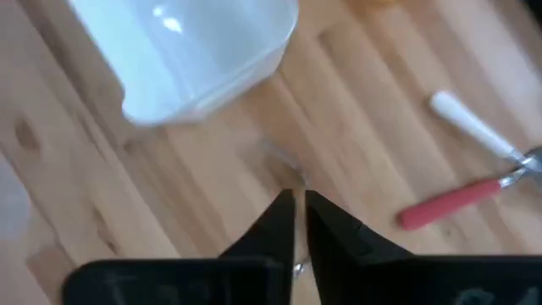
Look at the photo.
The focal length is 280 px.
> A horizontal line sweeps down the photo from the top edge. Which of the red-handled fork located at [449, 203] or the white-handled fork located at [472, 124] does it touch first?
The white-handled fork
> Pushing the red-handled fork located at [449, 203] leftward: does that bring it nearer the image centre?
Yes
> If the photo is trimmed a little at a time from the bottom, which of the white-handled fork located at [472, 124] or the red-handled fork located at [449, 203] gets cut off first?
The red-handled fork
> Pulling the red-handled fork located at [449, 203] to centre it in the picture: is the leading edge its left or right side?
Left
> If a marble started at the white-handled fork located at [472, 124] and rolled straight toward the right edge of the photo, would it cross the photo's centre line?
No
